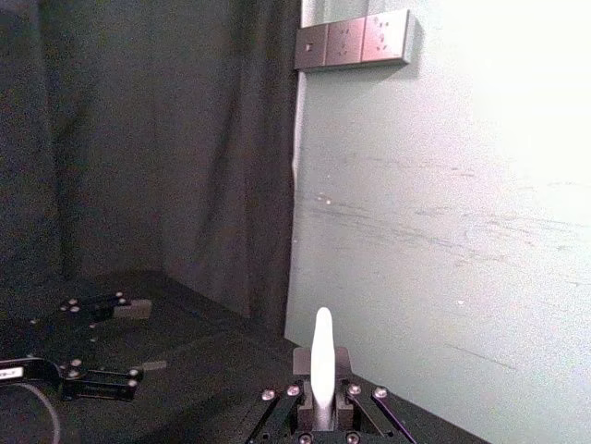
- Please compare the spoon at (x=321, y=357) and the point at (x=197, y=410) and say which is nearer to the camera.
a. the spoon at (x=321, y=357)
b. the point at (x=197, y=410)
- a
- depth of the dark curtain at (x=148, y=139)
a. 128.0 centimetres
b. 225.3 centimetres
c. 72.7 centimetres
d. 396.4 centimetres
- c
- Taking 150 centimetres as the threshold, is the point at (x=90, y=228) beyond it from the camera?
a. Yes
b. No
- b
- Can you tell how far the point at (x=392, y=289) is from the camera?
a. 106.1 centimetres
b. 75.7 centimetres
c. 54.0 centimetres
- b
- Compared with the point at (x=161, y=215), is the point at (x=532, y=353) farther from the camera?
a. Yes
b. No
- b
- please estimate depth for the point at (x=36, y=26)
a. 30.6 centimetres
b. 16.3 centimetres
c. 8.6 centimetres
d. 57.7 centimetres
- d
